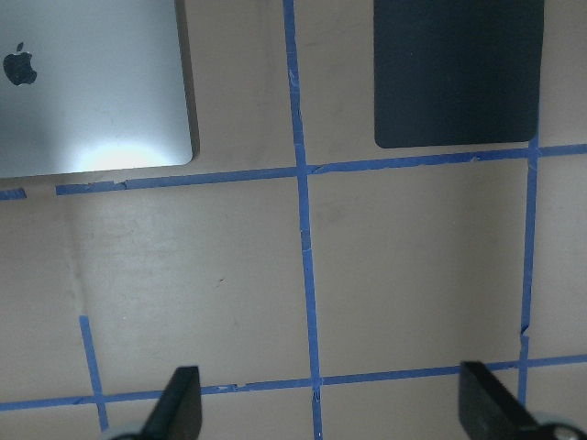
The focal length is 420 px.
the surface at [262, 251] depth from viewpoint	0.449m.
the surface at [185, 275] depth value	0.452m.
farther of the surface at [412, 29] and the surface at [568, 415]	The surface at [568, 415].
camera range to the surface at [312, 379]	0.482m.
real distance the surface at [185, 275] to the surface at [568, 415]	0.478m.
est. distance the surface at [344, 376] to the surface at [312, 379]	0.037m.
